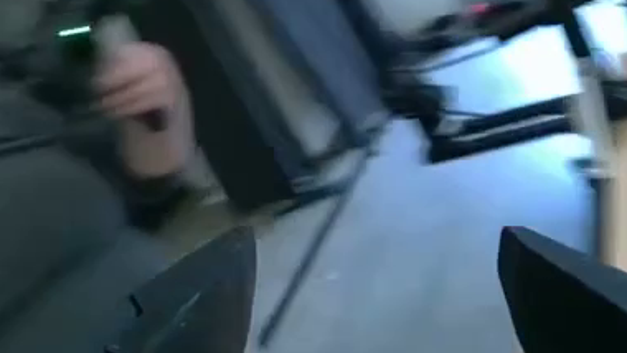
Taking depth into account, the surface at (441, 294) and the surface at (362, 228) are 0.7 metres apart.
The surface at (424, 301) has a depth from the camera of 1.8 metres.
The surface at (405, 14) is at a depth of 3.8 metres.
